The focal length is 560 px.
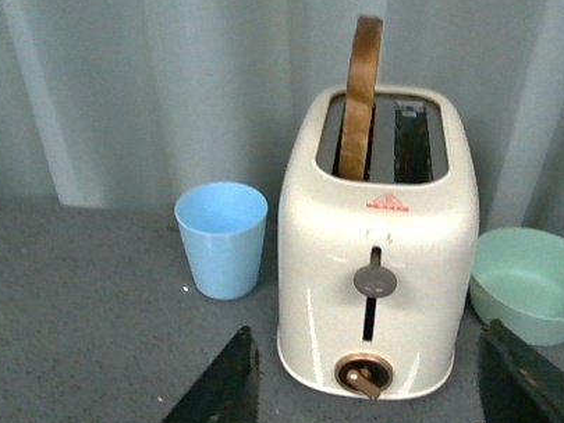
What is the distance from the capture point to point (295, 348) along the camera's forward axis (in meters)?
0.39

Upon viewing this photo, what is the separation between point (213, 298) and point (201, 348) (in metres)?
0.06

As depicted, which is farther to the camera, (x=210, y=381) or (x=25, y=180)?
(x=25, y=180)

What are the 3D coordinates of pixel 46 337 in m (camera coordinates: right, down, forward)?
(-0.194, 0.104, 0.465)

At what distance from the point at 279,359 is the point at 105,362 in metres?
0.14

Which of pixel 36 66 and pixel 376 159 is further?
pixel 36 66

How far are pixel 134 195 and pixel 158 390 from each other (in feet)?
0.89

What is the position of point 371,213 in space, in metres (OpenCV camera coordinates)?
(0.052, 0.001, 0.320)

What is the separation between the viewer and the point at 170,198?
2.051 feet

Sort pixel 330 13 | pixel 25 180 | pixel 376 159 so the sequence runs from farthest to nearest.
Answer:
1. pixel 25 180
2. pixel 330 13
3. pixel 376 159

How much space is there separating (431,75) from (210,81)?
0.21 meters

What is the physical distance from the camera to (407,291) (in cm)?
33.1

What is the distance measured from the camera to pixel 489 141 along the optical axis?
52.9cm

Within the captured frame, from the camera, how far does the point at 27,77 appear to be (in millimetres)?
542

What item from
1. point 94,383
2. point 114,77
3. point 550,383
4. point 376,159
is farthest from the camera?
point 114,77

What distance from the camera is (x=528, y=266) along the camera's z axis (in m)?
0.53

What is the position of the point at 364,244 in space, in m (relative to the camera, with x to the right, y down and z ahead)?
(0.047, 0.019, 0.317)

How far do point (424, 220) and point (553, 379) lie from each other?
24.3cm

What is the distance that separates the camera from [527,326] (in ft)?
1.43

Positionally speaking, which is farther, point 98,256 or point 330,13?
point 98,256

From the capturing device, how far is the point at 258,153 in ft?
1.90

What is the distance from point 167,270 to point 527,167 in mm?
364

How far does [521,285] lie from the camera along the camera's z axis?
516 millimetres
